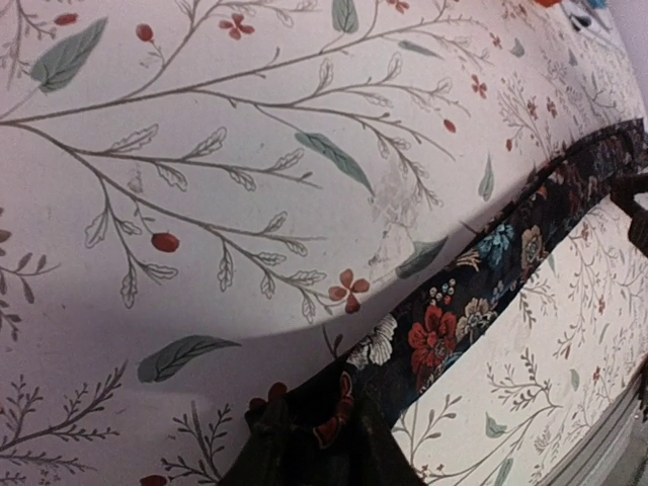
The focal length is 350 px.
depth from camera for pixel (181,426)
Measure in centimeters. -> It's 8.9 cm away.
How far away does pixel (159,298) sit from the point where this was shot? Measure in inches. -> Close to 3.6 in.
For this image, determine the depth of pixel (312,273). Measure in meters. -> It's 0.112 m away.
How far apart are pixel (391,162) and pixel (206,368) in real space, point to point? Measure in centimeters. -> 9.8 cm
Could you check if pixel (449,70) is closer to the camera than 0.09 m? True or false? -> False.
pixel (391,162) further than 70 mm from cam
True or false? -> True.
